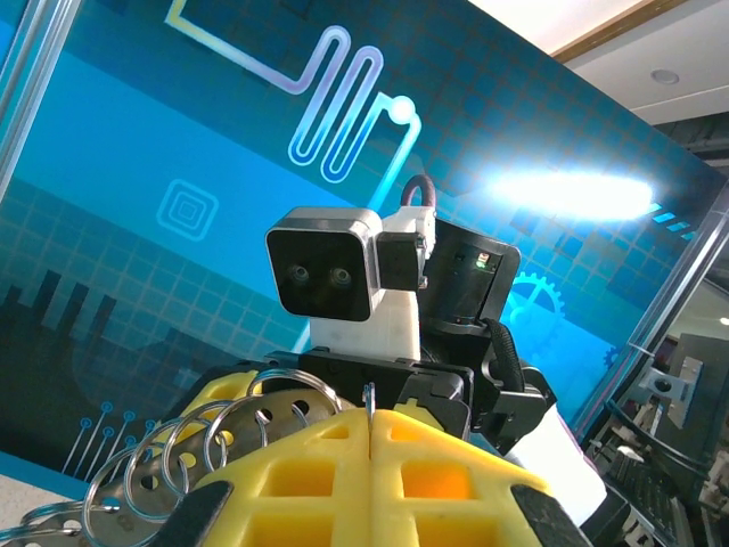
[request] Which of the two, the spot at pixel x=226, y=375 or the spot at pixel x=2, y=264, is further from the camera?
[reply] The spot at pixel x=2, y=264
[request] Report the depth value at the spot at pixel x=601, y=250. Roughly is fine.
[reply] About 729 mm
[request] For this image, determine the depth of the spot at pixel x=213, y=99. Roughly is fine.
[reply] About 623 mm
[request] Please report the distance between the lens and the spot at pixel x=386, y=105. Roughly is fine.
[reply] About 647 mm
